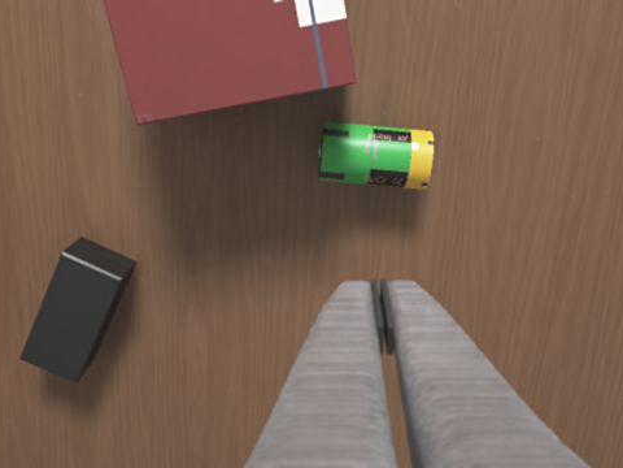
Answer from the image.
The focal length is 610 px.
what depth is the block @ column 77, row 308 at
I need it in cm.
The block @ column 77, row 308 appears at a camera distance of 35.9 cm.
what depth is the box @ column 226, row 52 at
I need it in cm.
The box @ column 226, row 52 appears at a camera distance of 27.0 cm.
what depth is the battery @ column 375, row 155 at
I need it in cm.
The battery @ column 375, row 155 appears at a camera distance of 33.0 cm.
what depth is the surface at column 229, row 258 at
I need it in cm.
The surface at column 229, row 258 appears at a camera distance of 38.3 cm.
